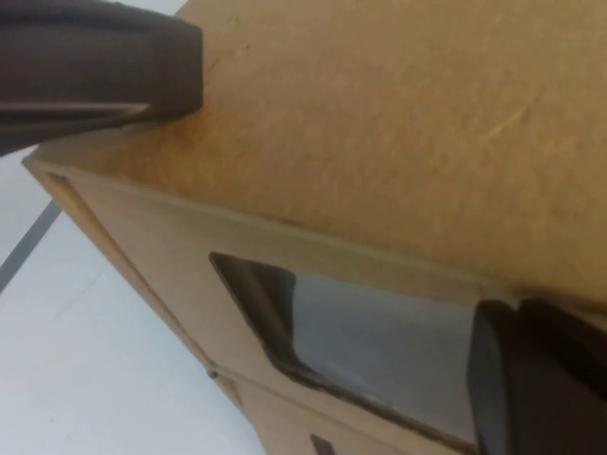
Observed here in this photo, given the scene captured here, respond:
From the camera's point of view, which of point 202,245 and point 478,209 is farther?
point 202,245

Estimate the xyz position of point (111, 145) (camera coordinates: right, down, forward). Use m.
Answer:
(-0.048, -0.023, 0.150)

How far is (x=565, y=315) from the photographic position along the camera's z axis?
0.341 feet

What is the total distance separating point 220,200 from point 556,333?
0.07 metres

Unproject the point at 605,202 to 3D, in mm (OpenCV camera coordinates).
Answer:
(61, -6, 114)

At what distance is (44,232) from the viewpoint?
2.254ft

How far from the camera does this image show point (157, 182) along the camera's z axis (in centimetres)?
13.9

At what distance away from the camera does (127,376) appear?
1.627 feet

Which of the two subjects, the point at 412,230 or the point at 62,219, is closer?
the point at 412,230

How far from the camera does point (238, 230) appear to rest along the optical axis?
13.6 centimetres

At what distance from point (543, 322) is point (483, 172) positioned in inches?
1.46

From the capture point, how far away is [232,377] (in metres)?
0.24

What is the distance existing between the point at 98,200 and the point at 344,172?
6.9 cm

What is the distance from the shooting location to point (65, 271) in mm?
621

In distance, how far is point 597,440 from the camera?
0.07 meters

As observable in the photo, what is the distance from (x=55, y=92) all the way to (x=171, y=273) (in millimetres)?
79

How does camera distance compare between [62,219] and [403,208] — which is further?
[62,219]
